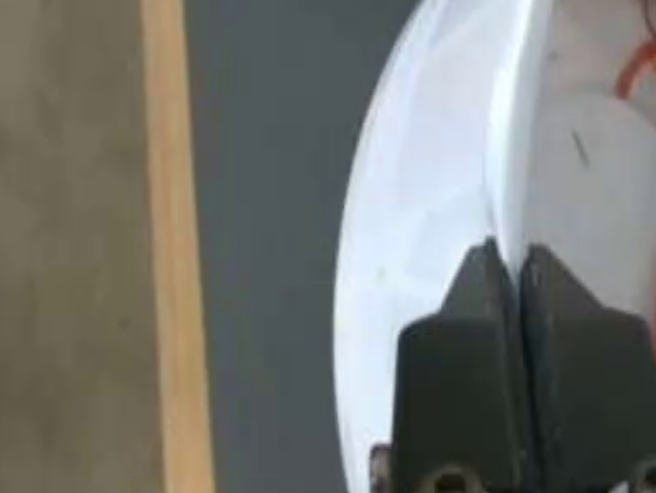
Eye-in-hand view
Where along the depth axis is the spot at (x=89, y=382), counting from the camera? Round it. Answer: 46 inches
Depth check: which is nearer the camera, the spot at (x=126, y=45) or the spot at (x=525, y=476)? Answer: The spot at (x=525, y=476)
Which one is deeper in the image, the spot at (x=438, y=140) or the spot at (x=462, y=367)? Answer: The spot at (x=438, y=140)
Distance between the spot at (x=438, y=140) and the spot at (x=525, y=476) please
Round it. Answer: 3 inches
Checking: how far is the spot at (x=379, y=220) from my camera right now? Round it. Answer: 7 inches
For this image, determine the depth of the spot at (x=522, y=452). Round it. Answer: 4 inches
